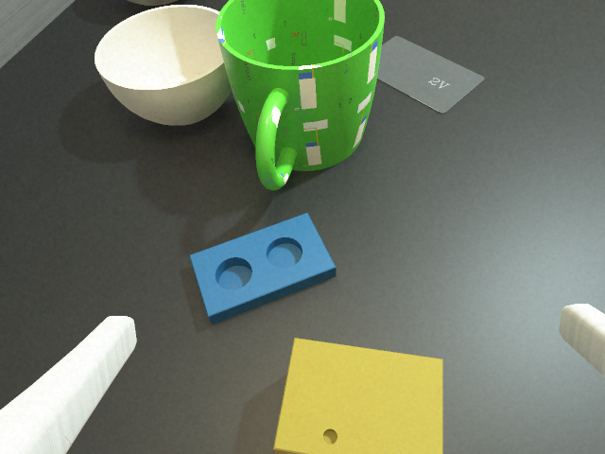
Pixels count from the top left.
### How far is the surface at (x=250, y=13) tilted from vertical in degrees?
1 degree

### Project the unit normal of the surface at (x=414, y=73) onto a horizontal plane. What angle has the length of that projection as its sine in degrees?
0 degrees

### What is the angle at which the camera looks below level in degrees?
55 degrees

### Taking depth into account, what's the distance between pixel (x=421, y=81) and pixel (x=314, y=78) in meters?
0.144 m

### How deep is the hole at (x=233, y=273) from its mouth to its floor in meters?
0.009 m

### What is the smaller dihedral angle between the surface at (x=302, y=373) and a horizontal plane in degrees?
0 degrees

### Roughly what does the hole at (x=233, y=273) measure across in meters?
0.020 m

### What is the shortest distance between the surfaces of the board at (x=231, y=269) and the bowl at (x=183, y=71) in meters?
0.100 m

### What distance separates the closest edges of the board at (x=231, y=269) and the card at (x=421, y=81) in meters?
0.132 m

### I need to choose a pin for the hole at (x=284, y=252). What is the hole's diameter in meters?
0.020 m

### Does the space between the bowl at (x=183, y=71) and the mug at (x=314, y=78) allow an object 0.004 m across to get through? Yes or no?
yes

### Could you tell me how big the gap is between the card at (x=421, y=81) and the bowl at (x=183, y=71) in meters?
0.094 m

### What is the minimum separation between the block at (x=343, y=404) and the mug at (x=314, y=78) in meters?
0.086 m

